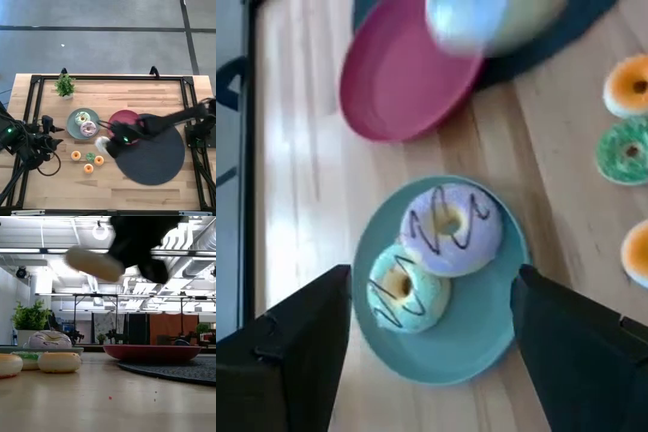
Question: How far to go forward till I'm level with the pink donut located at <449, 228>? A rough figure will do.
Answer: about 207 mm

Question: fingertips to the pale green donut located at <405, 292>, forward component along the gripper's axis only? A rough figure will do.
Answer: about 221 mm

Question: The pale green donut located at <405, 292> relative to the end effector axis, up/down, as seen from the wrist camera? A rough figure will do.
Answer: down 132 mm

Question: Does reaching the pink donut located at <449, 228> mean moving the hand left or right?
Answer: right

